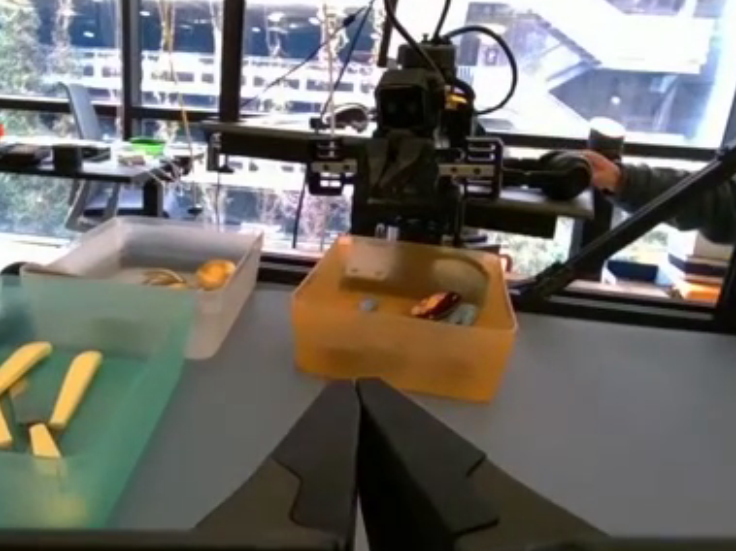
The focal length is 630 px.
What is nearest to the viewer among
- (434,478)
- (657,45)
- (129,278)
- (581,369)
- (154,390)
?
(434,478)

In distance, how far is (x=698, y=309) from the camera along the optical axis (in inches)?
30.43

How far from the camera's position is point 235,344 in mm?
577

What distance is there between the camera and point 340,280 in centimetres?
73.0

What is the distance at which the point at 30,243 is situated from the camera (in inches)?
128.34

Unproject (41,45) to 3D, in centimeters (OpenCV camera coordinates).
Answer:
(-174.2, -123.0, 319.4)

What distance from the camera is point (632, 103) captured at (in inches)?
132.70

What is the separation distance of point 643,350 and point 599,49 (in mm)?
2980

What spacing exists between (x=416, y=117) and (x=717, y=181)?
13.35 inches

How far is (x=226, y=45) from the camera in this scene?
1296 millimetres

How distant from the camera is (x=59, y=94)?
3267 mm

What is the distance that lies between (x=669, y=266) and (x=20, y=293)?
3443 millimetres

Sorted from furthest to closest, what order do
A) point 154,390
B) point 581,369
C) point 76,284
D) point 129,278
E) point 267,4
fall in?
point 267,4 → point 129,278 → point 581,369 → point 76,284 → point 154,390

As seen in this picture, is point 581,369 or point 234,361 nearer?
point 234,361

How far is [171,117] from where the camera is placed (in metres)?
3.386

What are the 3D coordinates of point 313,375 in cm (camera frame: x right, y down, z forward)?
(-4.8, 8.6, 53.8)

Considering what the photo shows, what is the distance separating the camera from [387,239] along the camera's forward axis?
2.605 ft

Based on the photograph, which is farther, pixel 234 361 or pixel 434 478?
pixel 234 361

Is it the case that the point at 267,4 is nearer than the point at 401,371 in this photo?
No

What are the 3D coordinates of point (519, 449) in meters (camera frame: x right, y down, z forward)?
(0.108, 0.126, 0.467)

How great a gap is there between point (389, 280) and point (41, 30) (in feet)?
10.730

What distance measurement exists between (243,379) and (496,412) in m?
0.206

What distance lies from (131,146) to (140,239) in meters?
1.807
